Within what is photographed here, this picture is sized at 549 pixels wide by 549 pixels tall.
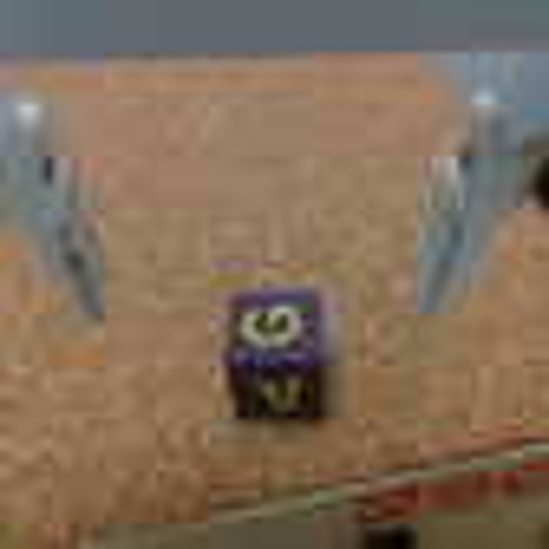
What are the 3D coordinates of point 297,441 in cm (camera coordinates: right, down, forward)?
(0.6, 6.1, 25.4)

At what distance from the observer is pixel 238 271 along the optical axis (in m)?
0.315

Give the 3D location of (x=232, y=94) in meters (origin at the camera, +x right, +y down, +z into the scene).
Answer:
(-0.030, -0.110, 0.417)

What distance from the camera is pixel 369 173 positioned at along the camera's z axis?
1.169ft

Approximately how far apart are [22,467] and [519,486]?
0.187 meters

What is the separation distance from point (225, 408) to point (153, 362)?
3.9cm

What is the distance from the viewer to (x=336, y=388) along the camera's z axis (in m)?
0.267

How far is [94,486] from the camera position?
0.813ft

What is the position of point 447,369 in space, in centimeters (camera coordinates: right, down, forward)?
(6.5, 3.7, 26.8)

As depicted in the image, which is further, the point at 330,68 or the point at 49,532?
the point at 330,68

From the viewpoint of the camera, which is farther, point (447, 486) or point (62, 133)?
point (62, 133)

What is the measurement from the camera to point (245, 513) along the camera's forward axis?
0.794ft

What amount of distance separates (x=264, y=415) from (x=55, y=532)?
82 millimetres

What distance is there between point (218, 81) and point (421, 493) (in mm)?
281

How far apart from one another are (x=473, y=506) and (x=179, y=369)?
0.422 feet

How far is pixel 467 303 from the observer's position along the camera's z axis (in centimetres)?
29.0

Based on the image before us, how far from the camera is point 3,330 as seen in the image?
0.989 ft

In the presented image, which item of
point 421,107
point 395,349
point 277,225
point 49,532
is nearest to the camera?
point 49,532

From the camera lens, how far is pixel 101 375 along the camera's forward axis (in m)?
0.281

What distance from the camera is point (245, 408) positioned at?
0.257 meters

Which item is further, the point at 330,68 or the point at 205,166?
the point at 330,68

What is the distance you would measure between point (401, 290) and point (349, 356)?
0.042 meters

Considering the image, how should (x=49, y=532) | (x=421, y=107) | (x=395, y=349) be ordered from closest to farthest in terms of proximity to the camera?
(x=49, y=532), (x=395, y=349), (x=421, y=107)
